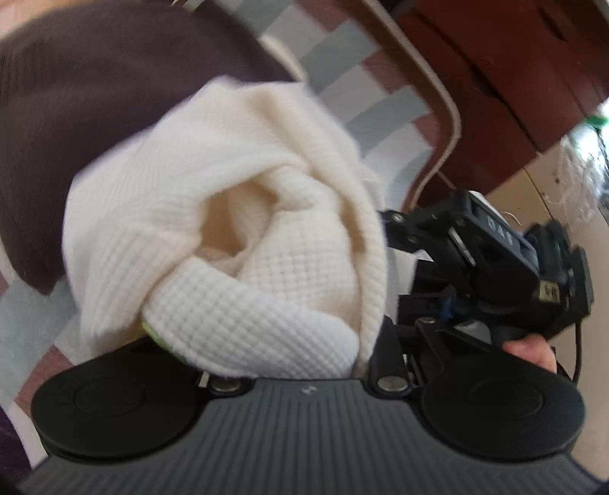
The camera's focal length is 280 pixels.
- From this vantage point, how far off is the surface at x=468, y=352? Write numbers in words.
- eight centimetres
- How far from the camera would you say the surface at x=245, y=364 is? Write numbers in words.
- seven centimetres
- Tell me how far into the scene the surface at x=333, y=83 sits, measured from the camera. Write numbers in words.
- thirty-two centimetres
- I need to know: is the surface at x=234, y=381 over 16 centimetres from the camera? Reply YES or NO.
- NO
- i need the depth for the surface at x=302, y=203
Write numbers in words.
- nine centimetres
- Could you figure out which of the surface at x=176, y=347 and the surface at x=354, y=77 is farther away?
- the surface at x=354, y=77
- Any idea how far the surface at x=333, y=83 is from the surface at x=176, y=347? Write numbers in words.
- thirty-five centimetres
